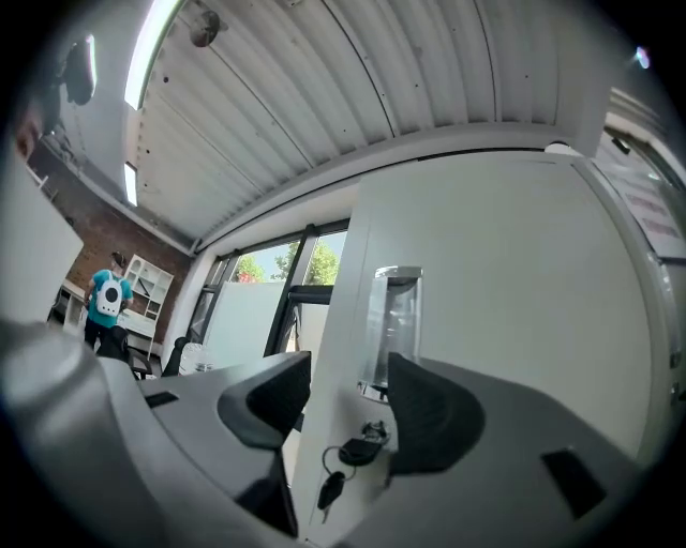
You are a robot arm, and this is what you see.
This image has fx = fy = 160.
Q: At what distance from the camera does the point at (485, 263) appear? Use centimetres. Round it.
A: Roughly 10 centimetres
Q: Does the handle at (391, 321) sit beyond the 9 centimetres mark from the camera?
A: Yes
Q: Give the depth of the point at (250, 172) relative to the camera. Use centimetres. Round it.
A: Roughly 137 centimetres
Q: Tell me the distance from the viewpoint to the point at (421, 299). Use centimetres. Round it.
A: Roughly 12 centimetres
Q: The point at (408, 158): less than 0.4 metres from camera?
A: No
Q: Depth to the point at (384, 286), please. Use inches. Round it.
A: Roughly 5 inches
